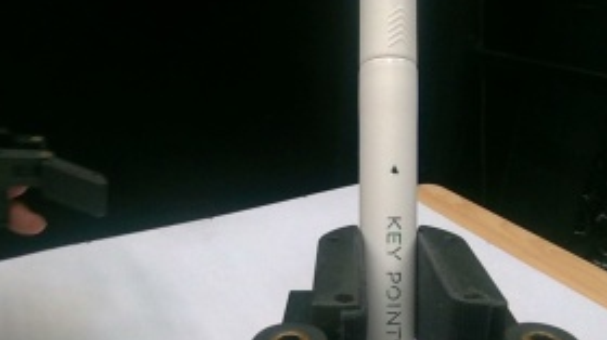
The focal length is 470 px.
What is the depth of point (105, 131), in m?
0.70
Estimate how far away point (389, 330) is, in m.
0.10
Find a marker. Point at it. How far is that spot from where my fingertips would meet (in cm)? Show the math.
Where the fingertips would meet: at (375, 263), depth ≈ 11.2 cm
Marker: at (386, 79), depth ≈ 9.8 cm
Forward = object depth - fingertip depth = 9.8 - 11.2 = -1.4 cm
Right of the fingertips ≈ 0.1 cm
Down from the fingertips ≈ -3.9 cm
Total distance = sqrt(forward^2 + right^2 + down^2) = sqrt((-1.4)^2 + 0.1^2 + (-3.9)^2) = 4.1 cm
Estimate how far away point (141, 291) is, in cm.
41.9
